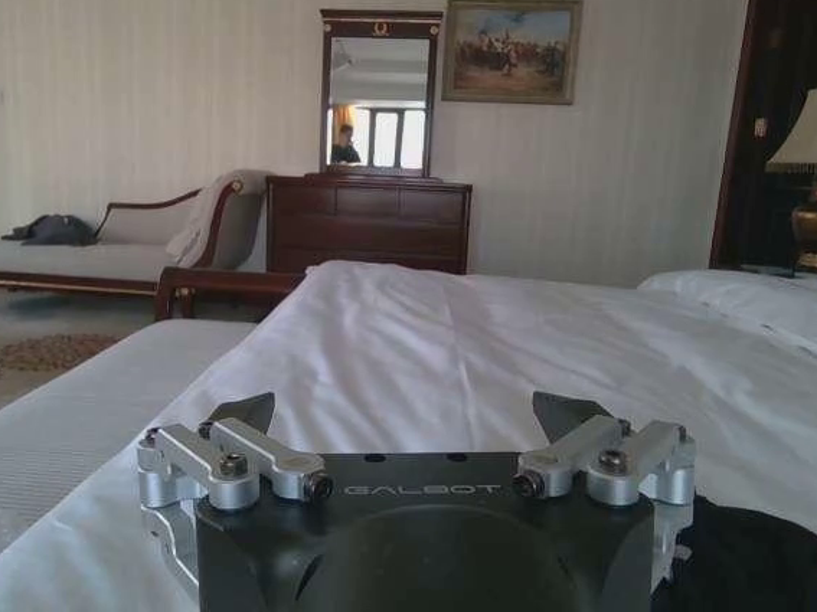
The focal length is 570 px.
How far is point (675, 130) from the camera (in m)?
3.482
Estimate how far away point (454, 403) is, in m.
0.724
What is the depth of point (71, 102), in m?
3.745
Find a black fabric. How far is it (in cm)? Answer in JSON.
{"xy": [52, 229], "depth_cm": 352.0}
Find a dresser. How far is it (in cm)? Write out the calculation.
Location: (408, 222)
Endpoints: (268, 223), (469, 223)
Apparent size = 469 − 268 = 201 px
Physical size ≈ 114.6 cm
Distance from the camera = focal length × physical size ÷ apparent size = 570 × 114.6 ÷ 201 = 325.0 cm
